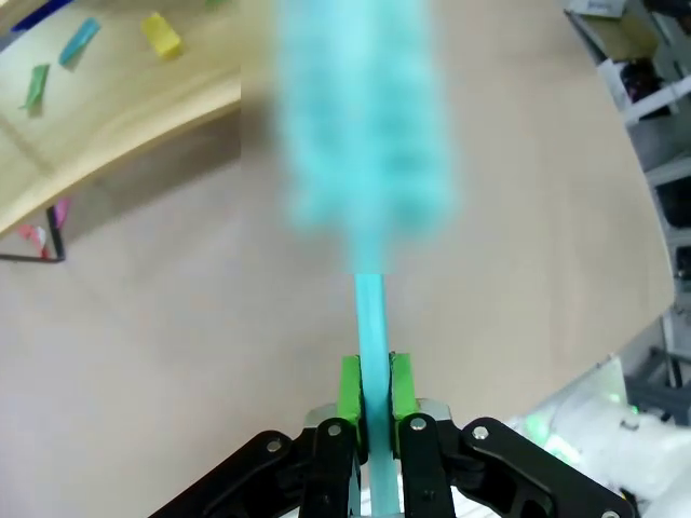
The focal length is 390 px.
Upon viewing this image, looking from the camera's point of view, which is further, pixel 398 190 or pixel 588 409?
pixel 588 409

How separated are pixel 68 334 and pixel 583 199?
2.276 ft

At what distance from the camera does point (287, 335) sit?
0.42 metres

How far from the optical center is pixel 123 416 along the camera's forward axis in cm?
39.5

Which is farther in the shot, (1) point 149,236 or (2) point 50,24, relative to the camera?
(1) point 149,236

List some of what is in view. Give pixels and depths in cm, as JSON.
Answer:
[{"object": "teal duster", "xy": [363, 131], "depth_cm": 10.9}]

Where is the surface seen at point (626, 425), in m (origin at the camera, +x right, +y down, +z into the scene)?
(0.423, 0.243, 0.452)

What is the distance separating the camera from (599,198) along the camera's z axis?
472mm

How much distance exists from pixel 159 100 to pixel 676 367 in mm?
2312

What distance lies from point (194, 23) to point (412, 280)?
13.41 inches

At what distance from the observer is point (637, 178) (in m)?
0.48

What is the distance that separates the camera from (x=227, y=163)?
419 mm

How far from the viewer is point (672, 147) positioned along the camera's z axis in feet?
5.41

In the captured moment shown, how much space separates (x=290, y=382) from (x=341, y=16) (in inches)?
14.99

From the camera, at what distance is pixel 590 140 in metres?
0.47

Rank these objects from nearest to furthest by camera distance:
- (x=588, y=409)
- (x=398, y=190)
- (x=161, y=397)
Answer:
(x=398, y=190) < (x=161, y=397) < (x=588, y=409)

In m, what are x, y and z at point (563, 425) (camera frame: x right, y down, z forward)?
(0.375, 0.279, 0.573)

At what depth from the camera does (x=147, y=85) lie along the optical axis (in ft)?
0.84
